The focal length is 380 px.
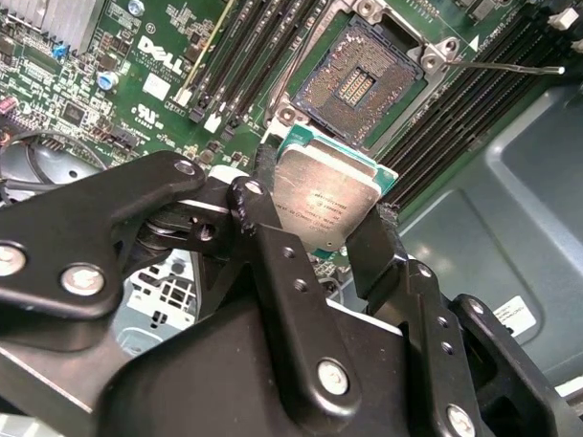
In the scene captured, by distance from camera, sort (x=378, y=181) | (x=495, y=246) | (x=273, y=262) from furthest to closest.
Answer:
(x=495, y=246) > (x=378, y=181) > (x=273, y=262)

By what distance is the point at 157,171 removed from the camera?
0.10m

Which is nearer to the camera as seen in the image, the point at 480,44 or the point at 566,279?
the point at 566,279

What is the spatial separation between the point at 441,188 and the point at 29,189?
268mm

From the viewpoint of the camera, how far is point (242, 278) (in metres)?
0.09

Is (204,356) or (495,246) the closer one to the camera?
(204,356)

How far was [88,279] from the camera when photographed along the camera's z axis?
64 millimetres

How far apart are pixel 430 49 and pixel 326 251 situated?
0.413 feet

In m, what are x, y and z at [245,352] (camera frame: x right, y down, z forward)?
(-0.008, 0.024, 0.068)

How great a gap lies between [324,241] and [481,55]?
5.66 inches

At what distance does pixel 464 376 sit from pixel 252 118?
18.9 centimetres

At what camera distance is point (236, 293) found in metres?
0.10

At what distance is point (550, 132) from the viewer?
0.21m

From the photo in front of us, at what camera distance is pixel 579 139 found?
0.19 metres

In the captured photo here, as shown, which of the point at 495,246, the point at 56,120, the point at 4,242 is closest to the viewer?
the point at 4,242

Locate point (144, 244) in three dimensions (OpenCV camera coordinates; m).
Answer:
(-0.041, 0.007, 0.105)

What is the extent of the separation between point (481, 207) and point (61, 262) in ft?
0.71

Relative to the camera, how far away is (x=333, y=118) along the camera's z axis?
0.745 ft

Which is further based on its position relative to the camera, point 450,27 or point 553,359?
point 450,27

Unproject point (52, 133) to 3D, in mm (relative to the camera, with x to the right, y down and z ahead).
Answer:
(-150, -53, 236)

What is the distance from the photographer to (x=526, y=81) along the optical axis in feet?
0.70

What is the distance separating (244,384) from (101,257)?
34mm

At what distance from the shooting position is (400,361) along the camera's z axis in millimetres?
83
